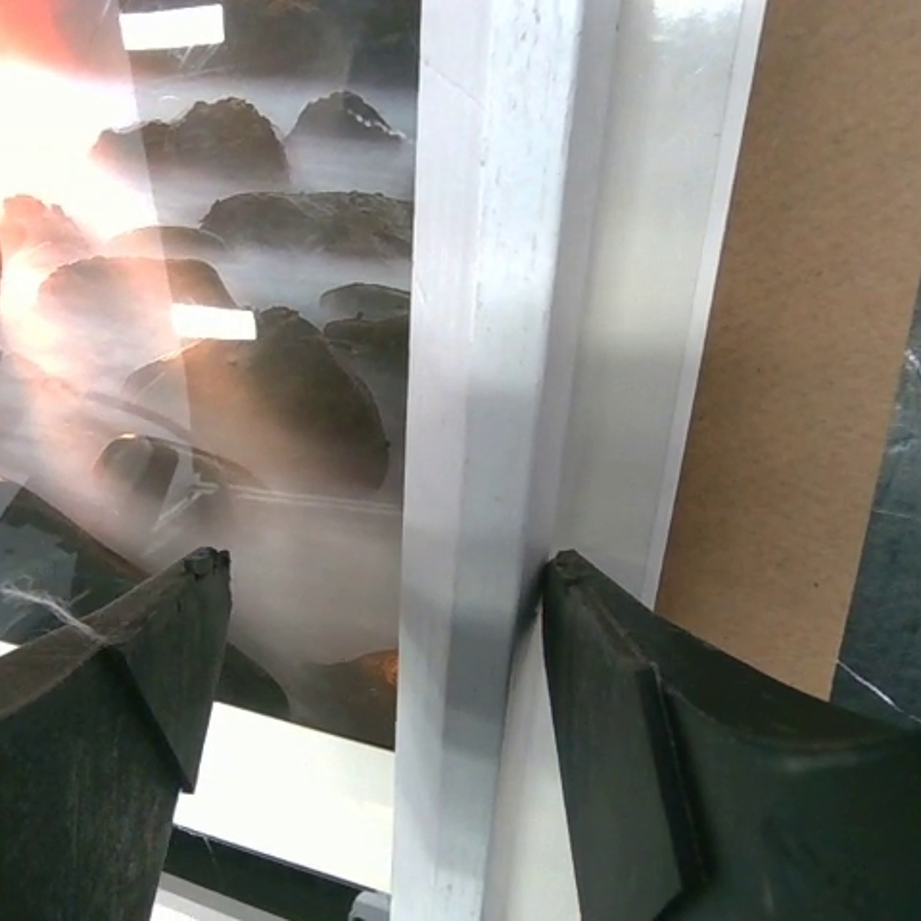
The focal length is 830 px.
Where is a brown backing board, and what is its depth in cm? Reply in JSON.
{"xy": [818, 346], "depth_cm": 13.2}
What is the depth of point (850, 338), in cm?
13.0
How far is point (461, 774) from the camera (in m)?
0.163
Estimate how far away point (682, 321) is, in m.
0.136
